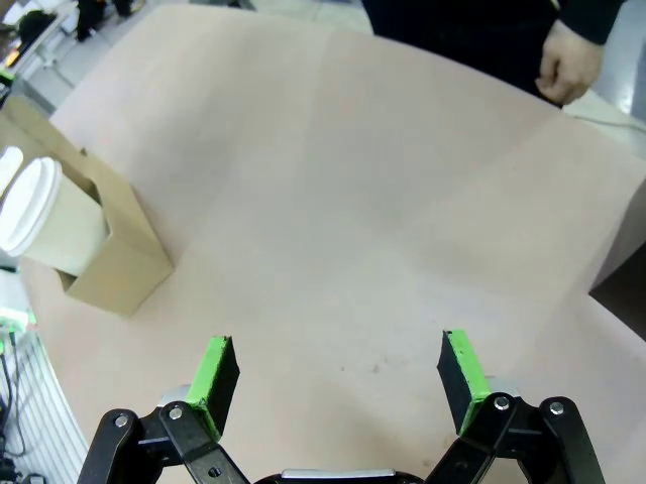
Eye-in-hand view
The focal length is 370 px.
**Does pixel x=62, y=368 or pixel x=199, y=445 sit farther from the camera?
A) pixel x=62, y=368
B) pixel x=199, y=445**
A

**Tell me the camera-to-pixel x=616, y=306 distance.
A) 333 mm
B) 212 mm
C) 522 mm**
B

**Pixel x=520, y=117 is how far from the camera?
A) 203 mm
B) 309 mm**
B

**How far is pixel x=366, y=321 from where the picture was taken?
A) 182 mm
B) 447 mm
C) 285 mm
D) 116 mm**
C

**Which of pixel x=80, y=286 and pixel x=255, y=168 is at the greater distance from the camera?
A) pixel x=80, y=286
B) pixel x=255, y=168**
B

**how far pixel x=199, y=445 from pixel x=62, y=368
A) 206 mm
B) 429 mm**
B

